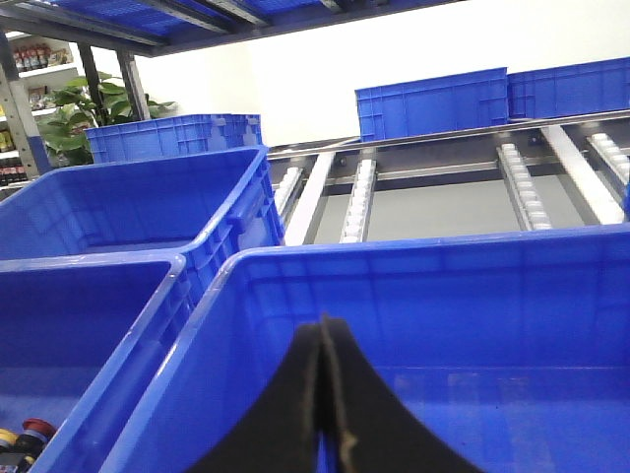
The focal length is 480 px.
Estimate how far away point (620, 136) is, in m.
1.001
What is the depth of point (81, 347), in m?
0.614
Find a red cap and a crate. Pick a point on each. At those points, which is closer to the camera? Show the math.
Red cap: pixel (35, 424), depth ≈ 53.0 cm
Crate: pixel (463, 101), depth ≈ 141.0 cm
Depths: 53.0 < 141.0
Answer: red cap
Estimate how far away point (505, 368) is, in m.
0.509
